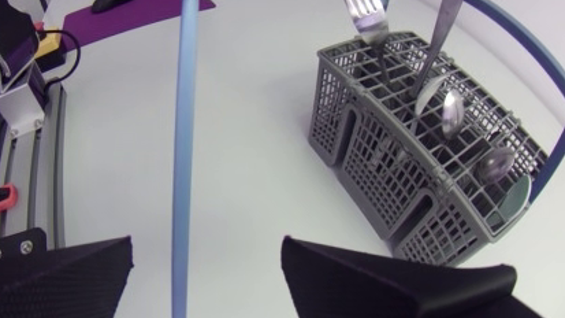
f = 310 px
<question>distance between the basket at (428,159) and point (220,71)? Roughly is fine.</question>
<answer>337 millimeters</answer>
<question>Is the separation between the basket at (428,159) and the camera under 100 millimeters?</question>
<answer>no</answer>
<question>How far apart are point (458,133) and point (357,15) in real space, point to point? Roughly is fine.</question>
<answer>110 millimeters</answer>
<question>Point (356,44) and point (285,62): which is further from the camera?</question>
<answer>point (285,62)</answer>
